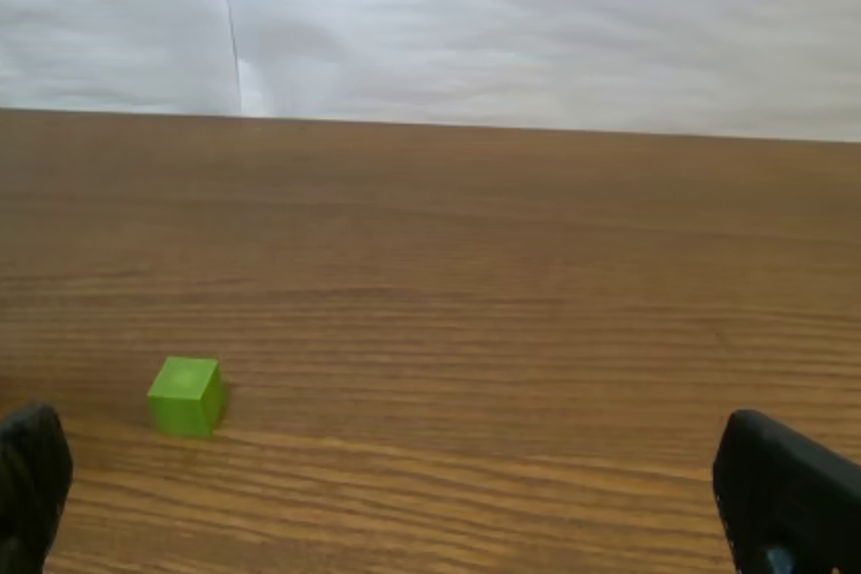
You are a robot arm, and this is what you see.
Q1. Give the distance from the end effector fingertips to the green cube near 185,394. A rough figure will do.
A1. 23 centimeters.

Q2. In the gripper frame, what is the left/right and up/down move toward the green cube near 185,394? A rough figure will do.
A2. 10 centimeters left, 13 centimeters down.

